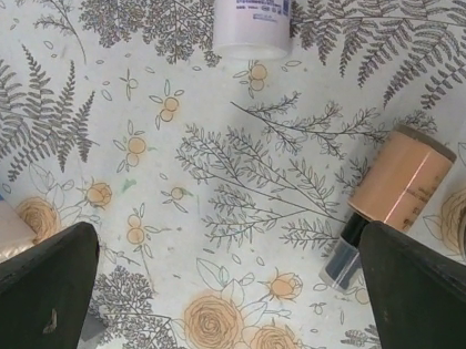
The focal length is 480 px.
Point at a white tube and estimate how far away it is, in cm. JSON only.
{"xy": [251, 17], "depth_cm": 25.7}
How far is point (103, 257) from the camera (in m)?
0.332
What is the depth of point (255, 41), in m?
0.258
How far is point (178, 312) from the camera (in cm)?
31.8
